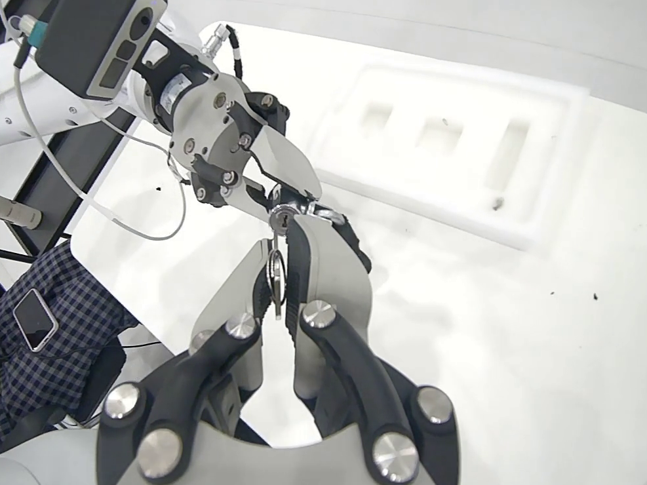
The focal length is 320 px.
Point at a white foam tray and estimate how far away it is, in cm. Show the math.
Pixel: (464, 147)
Edge pixels: (340, 96), (562, 172)
Size in pixels = √((562 - 340)² + (172 - 96)²) = 235 px
True size ≈ 30.3 cm
Depth = focal length · true size / size in pixels = 320 · 30.3 / 235 = 41.3 cm
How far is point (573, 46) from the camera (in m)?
0.952
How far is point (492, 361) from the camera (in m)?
0.347
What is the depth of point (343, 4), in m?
1.320
